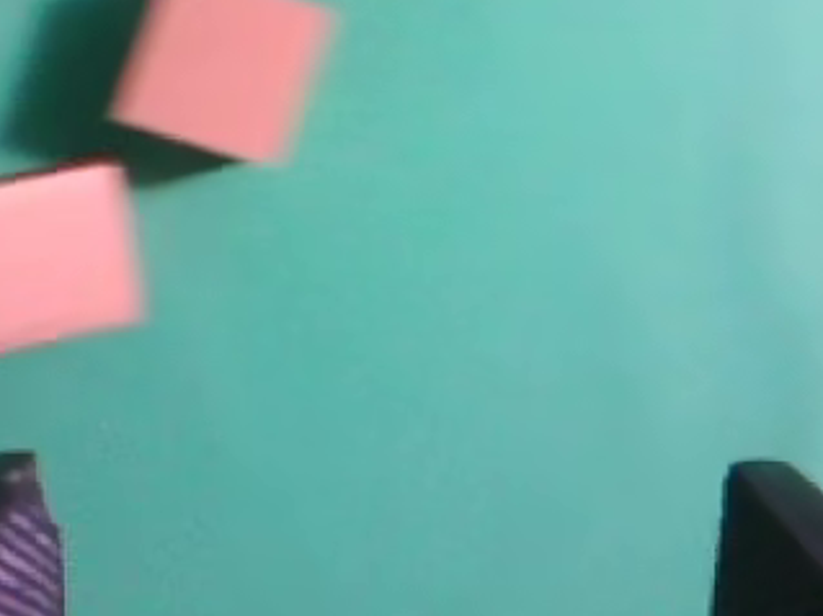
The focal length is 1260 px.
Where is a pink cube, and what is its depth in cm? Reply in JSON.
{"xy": [34, 251], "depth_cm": 23.2}
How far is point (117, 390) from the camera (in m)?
0.264
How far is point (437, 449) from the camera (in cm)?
28.0
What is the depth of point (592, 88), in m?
0.280
